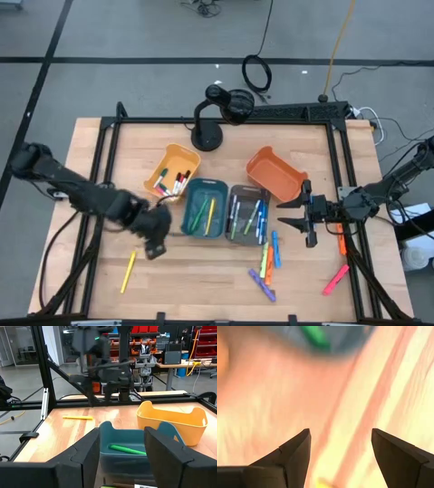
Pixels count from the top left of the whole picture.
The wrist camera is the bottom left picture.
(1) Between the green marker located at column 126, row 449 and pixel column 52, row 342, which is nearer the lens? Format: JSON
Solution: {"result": "green marker located at column 126, row 449"}
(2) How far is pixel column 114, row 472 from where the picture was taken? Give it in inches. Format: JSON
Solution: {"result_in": 12.5}
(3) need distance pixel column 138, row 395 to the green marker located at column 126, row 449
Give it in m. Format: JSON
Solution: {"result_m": 0.383}
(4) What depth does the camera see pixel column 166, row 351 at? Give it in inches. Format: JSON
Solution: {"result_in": 84.3}
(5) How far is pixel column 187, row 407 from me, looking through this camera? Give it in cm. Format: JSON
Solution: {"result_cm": 67.1}
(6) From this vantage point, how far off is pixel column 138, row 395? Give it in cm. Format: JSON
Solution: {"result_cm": 74.1}
